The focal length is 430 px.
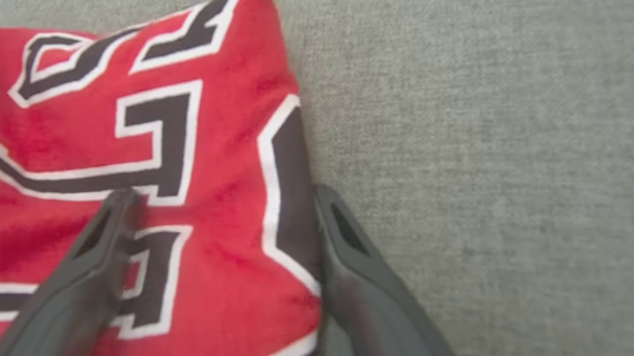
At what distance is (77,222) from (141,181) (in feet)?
0.061

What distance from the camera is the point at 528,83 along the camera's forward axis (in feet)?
0.327

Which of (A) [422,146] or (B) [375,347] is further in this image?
(A) [422,146]

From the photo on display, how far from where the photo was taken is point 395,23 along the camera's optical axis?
117mm

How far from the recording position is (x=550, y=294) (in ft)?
0.263

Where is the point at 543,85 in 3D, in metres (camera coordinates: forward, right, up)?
(0.099, 0.047, 0.019)

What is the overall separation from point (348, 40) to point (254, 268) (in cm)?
6.7

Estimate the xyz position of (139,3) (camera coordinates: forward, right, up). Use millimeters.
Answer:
(153, -66, 66)

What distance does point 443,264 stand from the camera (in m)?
0.086

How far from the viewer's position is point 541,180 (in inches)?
3.52

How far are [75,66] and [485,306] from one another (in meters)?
0.111

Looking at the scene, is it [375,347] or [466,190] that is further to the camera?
[466,190]

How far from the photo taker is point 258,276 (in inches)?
3.26

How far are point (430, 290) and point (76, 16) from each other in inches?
6.49

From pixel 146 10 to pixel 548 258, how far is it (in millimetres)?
143

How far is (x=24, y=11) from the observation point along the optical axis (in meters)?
0.175

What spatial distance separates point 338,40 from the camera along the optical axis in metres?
0.118

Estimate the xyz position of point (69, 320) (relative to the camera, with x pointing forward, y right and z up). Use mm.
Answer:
(64, -41, -24)

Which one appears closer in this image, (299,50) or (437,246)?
(437,246)

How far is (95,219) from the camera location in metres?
0.085

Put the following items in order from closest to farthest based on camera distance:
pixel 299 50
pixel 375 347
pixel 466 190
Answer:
pixel 375 347 → pixel 466 190 → pixel 299 50

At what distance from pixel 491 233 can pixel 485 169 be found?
1.3 centimetres

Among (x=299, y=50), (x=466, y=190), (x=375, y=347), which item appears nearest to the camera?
(x=375, y=347)
